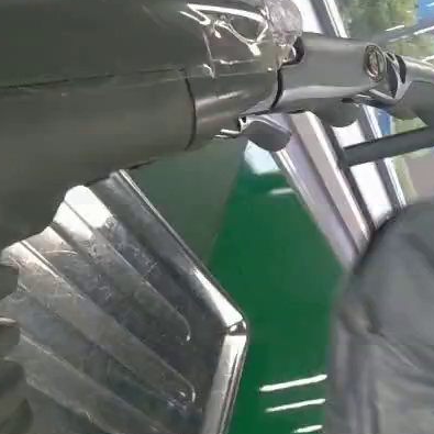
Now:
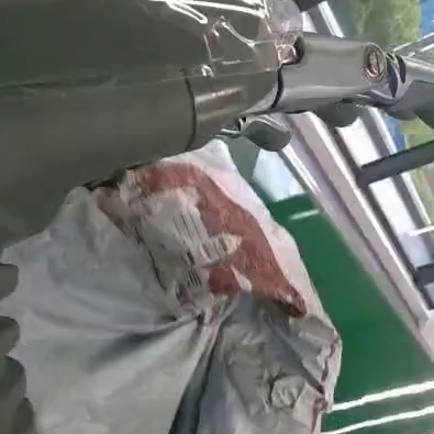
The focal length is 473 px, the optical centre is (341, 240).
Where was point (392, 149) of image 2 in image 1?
[377, 134]
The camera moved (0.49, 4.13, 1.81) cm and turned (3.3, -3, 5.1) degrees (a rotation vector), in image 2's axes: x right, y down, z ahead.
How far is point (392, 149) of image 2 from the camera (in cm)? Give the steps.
Same point in image 1: (377, 134)
Lens distortion: small
Corrected for the turn = (377, 134) rotated by (-3.3, 3, -5.1) degrees = (393, 158)
Disparity in y = 158 - 149 = 9 px, too small to triangulate
Depth by eye ≈ 303.6 cm
